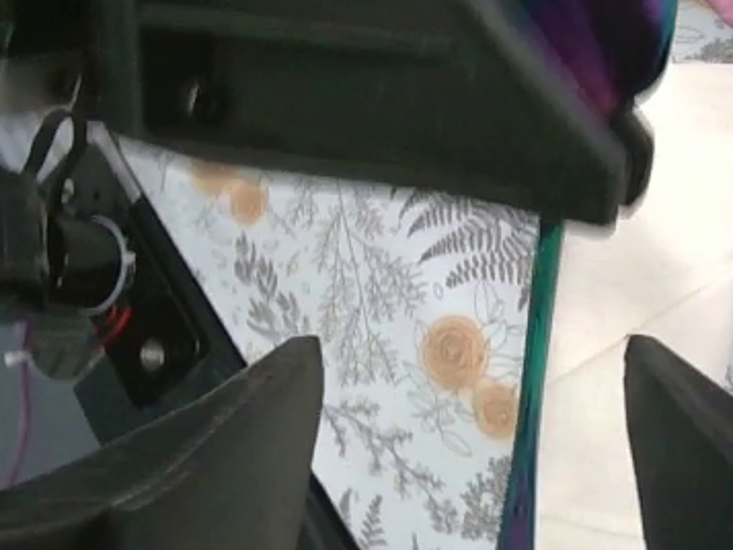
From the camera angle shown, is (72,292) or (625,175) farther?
(72,292)

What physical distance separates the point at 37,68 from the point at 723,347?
30.8 cm

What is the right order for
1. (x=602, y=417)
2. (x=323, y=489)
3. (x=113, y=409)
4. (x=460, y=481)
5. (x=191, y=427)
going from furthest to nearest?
(x=113, y=409) > (x=323, y=489) > (x=460, y=481) > (x=602, y=417) > (x=191, y=427)

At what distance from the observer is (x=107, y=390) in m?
0.580

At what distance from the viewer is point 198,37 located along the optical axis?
0.139 meters

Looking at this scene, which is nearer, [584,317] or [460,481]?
[584,317]

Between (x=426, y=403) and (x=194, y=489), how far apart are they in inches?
14.47

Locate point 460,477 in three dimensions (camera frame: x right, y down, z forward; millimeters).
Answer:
(51, 109, 433)

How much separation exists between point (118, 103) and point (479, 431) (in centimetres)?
32.7

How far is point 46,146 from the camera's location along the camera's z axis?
62.3 centimetres

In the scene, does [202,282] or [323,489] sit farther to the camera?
[202,282]

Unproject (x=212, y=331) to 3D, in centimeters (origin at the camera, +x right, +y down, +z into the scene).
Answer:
(-9.7, 3.6, 53.8)

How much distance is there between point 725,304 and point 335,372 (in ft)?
0.751

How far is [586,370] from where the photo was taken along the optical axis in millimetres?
370

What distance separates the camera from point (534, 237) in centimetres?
42.0

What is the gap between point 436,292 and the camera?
0.453m

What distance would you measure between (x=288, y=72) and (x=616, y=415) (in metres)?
0.272

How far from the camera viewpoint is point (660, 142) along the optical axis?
35.7 centimetres

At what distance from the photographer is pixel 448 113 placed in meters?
0.126

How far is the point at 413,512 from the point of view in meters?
0.446

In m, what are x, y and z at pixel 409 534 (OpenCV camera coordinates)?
(0.025, 0.142, 0.446)

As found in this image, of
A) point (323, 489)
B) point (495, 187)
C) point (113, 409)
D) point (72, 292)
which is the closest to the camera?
point (495, 187)

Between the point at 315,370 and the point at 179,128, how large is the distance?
4.8 centimetres
